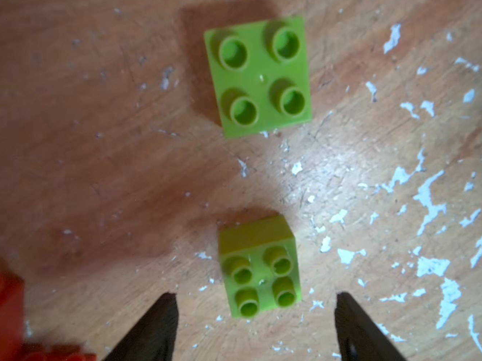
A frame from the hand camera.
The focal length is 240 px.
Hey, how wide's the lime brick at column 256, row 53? 1.2 inches wide.
